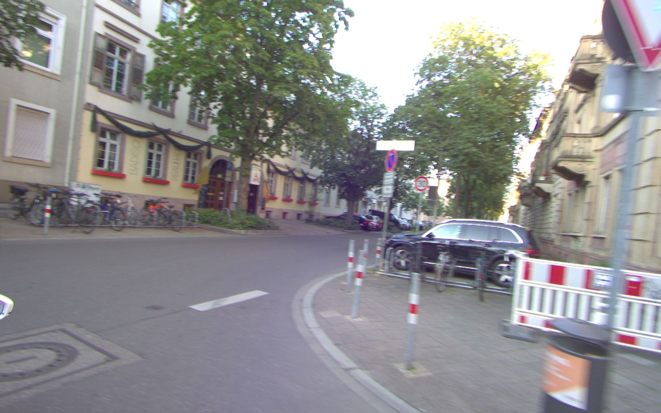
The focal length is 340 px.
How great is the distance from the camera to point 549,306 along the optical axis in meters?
6.68

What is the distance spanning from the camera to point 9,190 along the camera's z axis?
12798 mm

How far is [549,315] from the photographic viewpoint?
595cm

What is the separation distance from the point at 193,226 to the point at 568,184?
18.8 m

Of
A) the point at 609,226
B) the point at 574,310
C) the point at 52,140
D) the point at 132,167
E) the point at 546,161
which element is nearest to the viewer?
the point at 574,310

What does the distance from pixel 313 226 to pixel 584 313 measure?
69.1 ft

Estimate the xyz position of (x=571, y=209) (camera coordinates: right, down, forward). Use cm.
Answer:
(1133, -30, 1608)

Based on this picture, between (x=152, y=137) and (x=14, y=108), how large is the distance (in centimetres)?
560

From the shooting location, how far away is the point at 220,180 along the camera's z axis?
74.8 feet

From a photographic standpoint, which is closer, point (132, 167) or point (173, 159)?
point (132, 167)

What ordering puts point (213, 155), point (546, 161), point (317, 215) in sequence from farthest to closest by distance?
point (317, 215) → point (546, 161) → point (213, 155)

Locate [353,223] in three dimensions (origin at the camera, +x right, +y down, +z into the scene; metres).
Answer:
(1.82, 0.65, 28.34)

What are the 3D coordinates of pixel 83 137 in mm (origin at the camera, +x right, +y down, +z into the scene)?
(-10912, -3328, 14938)

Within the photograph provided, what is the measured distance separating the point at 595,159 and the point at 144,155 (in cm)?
1999

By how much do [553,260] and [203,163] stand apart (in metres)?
20.7

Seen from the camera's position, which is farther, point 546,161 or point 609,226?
point 546,161

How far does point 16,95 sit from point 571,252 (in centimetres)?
2260

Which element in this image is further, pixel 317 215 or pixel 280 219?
pixel 317 215

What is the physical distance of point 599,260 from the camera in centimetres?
921

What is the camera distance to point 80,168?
49.0ft

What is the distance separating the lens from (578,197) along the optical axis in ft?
47.1

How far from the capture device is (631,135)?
7.41 ft

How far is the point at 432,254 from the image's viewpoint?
32.3 ft
